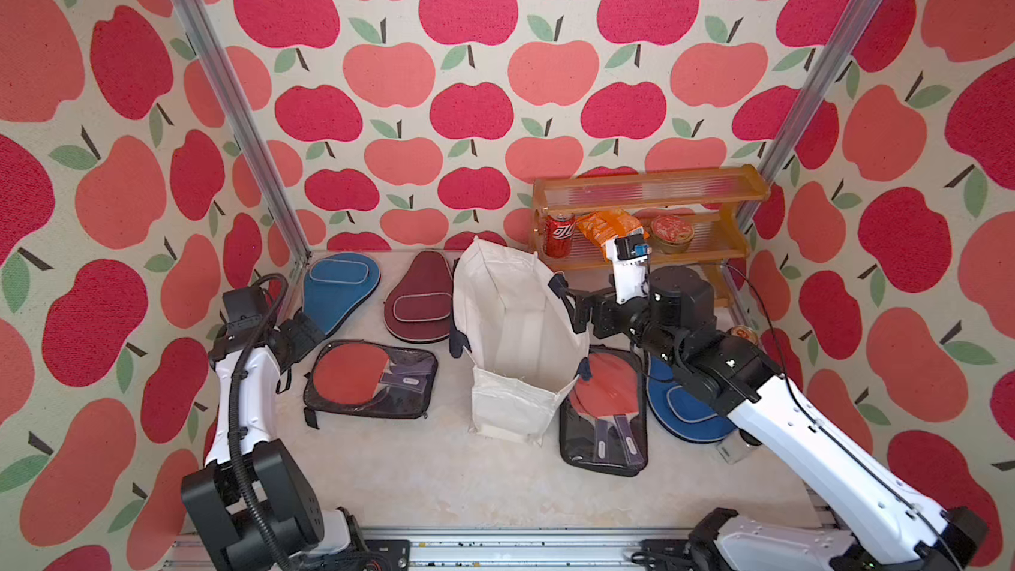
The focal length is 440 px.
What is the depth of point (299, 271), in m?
1.258
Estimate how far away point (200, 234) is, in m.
0.841
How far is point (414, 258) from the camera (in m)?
1.174
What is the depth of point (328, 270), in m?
1.143
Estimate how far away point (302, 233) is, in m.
1.222
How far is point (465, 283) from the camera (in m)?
0.905
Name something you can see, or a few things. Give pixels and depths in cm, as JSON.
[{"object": "maroon paddle case", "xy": [420, 298], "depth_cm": 106.7}, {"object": "white canvas tote bag", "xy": [507, 324], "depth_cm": 106.3}]
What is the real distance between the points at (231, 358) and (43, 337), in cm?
22.5
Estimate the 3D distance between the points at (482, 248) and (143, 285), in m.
0.580
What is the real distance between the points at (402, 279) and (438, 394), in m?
0.323
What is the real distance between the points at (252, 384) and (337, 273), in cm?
64.4
